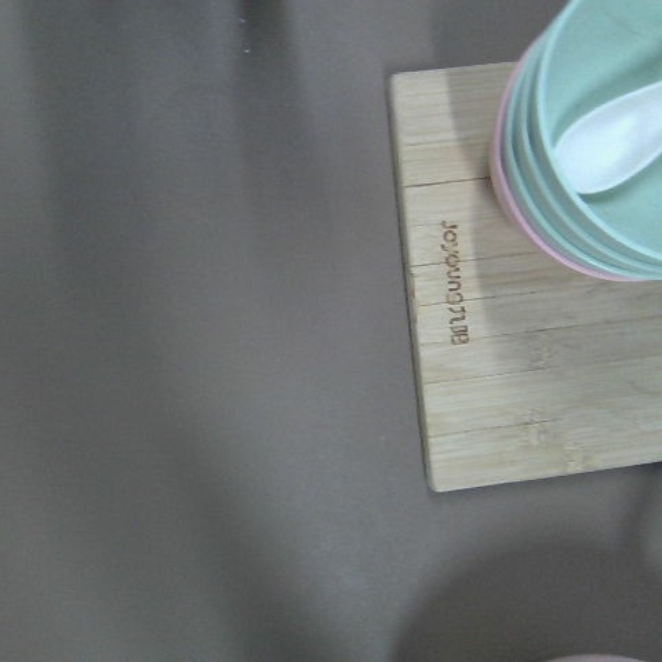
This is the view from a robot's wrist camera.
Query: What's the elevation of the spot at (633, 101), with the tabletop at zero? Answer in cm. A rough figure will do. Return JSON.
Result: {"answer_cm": 9}
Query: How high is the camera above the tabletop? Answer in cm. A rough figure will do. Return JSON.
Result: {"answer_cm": 37}
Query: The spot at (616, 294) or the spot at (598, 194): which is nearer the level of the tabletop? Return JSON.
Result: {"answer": "spot at (616, 294)"}
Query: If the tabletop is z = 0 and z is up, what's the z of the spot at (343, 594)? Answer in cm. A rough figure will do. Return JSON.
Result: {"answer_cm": 0}
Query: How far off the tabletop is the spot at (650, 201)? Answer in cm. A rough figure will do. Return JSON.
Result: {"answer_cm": 7}
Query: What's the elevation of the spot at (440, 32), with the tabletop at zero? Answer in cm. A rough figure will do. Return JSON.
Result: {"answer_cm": 0}
